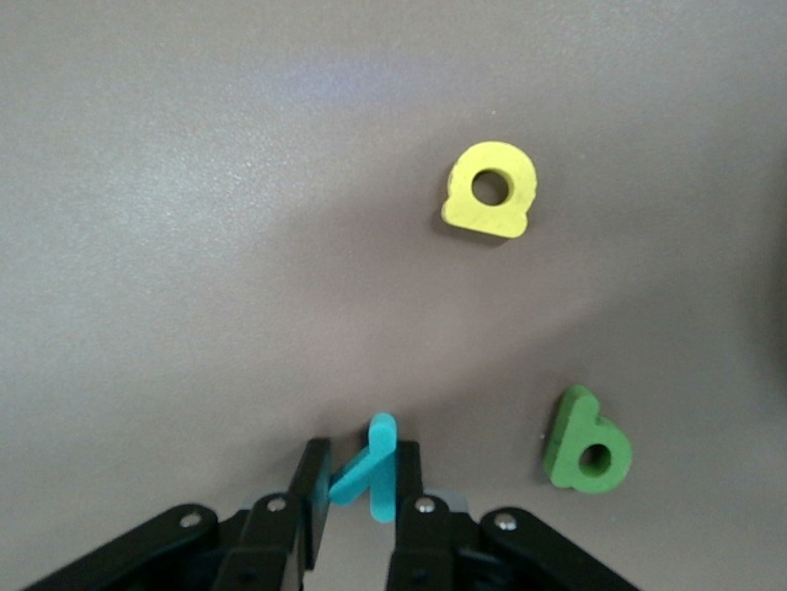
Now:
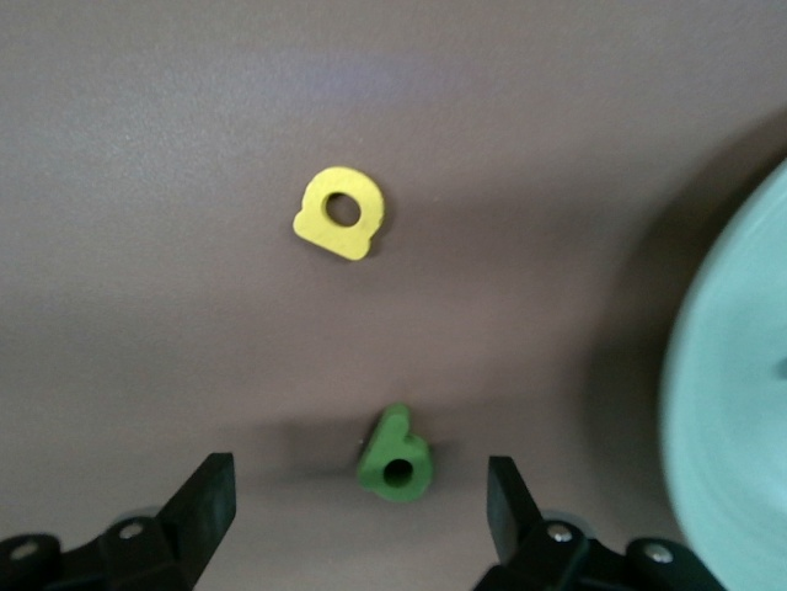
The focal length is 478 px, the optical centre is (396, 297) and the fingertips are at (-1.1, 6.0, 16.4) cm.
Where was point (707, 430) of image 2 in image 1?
out of view
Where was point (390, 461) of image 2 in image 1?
[584, 448]
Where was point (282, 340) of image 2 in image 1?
[441, 343]
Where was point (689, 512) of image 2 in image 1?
out of view
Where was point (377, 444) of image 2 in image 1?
[567, 433]
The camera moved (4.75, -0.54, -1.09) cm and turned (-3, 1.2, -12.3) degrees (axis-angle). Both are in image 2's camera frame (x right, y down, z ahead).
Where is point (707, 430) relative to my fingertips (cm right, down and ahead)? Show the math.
In image 1: out of view, so can't triangulate
Depth: about 15.6 cm
Right of the camera: about 10.3 cm
Down from the camera: about 4.4 cm
Offset = (right, down, depth) - fingertips = (10.3, 4.4, 15.6) - (-1.1, 6.0, 16.4) = (11.4, -1.6, -0.8) cm
Between the fingers? no
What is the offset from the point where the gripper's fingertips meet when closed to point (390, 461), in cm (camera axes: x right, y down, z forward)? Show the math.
In image 1: (584, 448)
Lens distortion: small
Without the rotation = (584, 448) rotated by (3, -1.2, 12.3) degrees = (537, 455)
Parallax in x = 537 - 390 = 147 px
Pixels from centre = 537 - 396 = 141 px
Depth = (focal length * move right - pixels from centre * move ahead) / parallax = (478 * 4.75 - 141 * (-1.09)) / 147 = (2270.5 - (-153.69)) / 147 = 2424.19 / 147 = 16.5 cm
Right of the camera = (x - centre x) * depth / focal length = (390 - 396) * 16.5 / 478 = -0.2 cm
Down from the camera = (y - centre y) * depth / focal length = (461 - 297) * 16.5 / 478 = 5.7 cm
Offset = (right, down, depth) - fingertips = (-0.2, 5.7, 16.5) - (-1.1, 6.0, 16.4) = (0.9, -0.3, 0.1) cm
Between the fingers? yes
